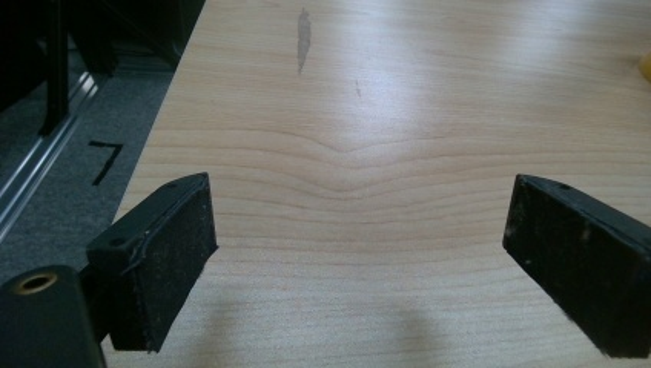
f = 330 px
Calculate the distance from the surface at (263, 330) to the surface at (533, 339). In metres, please. Tell me briefly.

distance from the surface at (263, 330) to the surface at (533, 339) is roughly 0.103 m

Depth to the surface at (456, 174), please. In metres, please. Tell me briefly.

The surface at (456, 174) is at a depth of 0.182 m.

Looking at this photo, what's the depth of the surface at (224, 97)? In metres, please. Tell me briefly.

The camera sees the surface at (224, 97) at a depth of 0.204 m.

distance the surface at (427, 307) and the surface at (427, 236)
In metres, please. Tell me briefly.

distance from the surface at (427, 307) to the surface at (427, 236) is roughly 0.033 m

